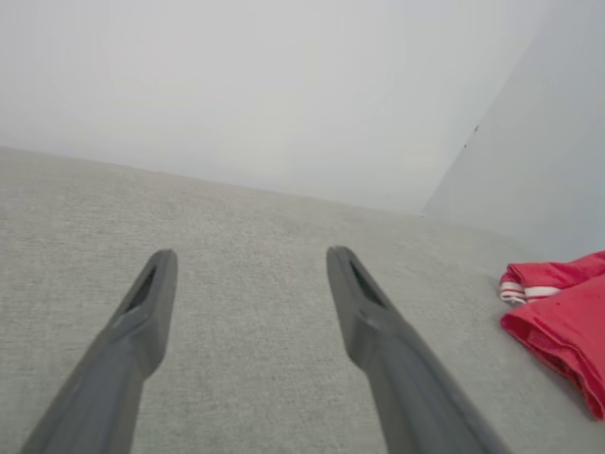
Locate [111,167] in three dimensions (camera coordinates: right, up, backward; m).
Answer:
(-0.192, 0.061, -0.355)

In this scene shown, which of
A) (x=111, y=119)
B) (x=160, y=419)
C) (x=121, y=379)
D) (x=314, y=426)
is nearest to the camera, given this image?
(x=121, y=379)

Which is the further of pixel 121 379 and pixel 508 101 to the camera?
pixel 508 101

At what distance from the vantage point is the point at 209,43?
0.476m

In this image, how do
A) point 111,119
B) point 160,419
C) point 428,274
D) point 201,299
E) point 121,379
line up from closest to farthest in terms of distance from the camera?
point 121,379 < point 160,419 < point 201,299 < point 428,274 < point 111,119

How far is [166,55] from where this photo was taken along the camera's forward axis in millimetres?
462

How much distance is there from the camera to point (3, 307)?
177 millimetres

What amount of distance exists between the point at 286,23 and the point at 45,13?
0.966 feet

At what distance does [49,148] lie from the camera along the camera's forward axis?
462 millimetres

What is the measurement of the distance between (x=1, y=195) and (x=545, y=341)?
45.3cm

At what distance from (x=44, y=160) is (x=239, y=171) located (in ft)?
1.042

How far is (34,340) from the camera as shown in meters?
0.170

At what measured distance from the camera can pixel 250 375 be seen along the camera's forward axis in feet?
0.678

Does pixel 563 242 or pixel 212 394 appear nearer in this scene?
pixel 212 394

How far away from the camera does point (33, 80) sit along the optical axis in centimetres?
41.2

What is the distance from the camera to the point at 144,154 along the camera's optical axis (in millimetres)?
523

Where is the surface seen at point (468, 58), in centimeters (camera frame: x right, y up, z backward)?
(27.7, 28.4, -65.9)

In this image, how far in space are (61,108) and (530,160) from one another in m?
0.958

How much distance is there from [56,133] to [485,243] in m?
0.612

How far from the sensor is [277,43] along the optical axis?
0.512m

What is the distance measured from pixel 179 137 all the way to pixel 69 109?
0.148m

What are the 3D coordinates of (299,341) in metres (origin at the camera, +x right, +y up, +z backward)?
(-0.003, -0.074, -0.242)

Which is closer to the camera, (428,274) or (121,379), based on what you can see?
(121,379)
